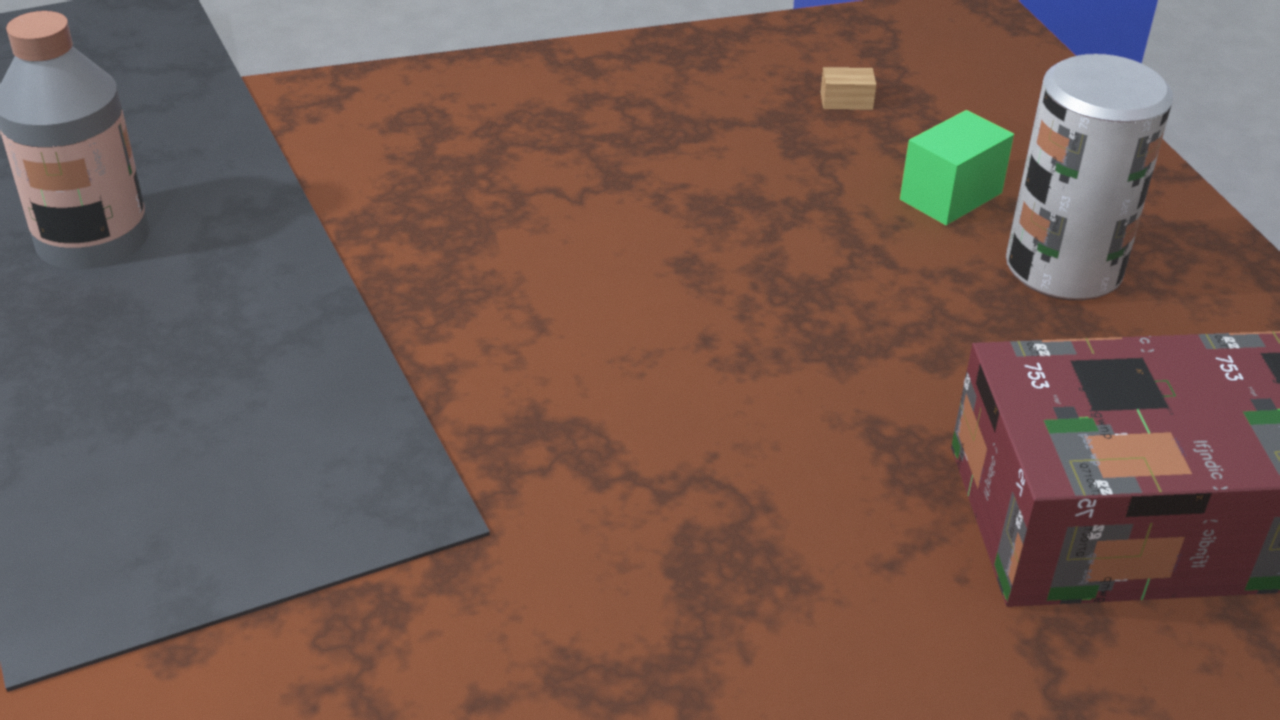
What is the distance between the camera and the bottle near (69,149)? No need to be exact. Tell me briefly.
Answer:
The bottle near (69,149) sits about 31in away.
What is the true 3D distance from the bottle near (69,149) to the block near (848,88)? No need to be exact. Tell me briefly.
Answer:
~19in
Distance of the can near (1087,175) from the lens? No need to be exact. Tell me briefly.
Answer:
That's 31in.
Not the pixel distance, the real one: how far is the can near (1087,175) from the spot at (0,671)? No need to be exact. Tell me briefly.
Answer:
~22in
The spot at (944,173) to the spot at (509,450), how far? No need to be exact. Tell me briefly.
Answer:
That's roughly 13in.
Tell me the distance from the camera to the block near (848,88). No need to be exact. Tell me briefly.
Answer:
39in.
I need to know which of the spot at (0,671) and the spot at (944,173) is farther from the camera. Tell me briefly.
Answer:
The spot at (944,173), I'd say.
